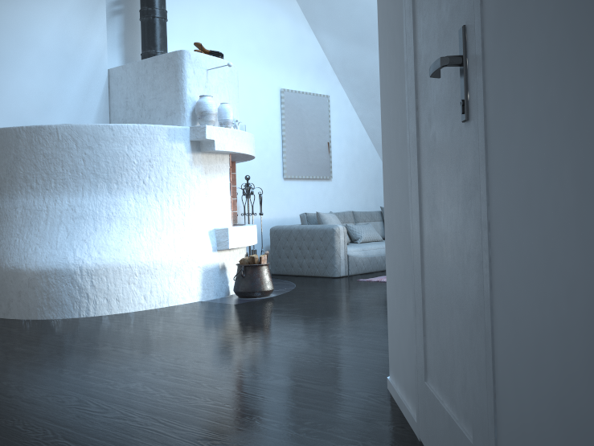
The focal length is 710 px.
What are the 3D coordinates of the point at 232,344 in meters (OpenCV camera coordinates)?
(-0.39, 0.73, 4.33)

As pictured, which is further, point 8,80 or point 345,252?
point 345,252

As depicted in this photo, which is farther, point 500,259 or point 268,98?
point 268,98

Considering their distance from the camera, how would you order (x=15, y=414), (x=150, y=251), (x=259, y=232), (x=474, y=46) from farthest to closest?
1. (x=259, y=232)
2. (x=150, y=251)
3. (x=15, y=414)
4. (x=474, y=46)

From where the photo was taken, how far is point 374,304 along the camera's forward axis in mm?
5876

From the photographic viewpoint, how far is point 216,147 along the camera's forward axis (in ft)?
21.6

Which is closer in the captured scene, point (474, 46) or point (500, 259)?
point (500, 259)

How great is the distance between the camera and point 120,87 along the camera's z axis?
23.6 ft

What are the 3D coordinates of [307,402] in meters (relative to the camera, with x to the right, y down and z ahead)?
(0.04, 0.74, 2.97)

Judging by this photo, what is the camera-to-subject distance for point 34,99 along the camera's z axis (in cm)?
675

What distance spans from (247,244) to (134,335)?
94.8 inches

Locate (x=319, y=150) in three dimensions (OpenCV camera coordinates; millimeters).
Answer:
(316, -1010, 9921)

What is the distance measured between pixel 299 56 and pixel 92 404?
7345 mm

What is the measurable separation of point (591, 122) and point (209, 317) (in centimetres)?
471

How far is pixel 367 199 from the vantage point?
10.8 metres

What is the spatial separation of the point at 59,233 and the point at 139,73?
6.31ft

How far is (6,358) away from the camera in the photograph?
415 cm

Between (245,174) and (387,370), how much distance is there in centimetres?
573

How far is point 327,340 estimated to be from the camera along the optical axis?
171 inches

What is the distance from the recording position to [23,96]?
6675 millimetres

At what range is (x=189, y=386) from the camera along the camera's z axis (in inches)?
130

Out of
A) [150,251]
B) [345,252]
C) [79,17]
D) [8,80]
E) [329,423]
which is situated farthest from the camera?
[345,252]

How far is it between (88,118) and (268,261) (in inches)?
122
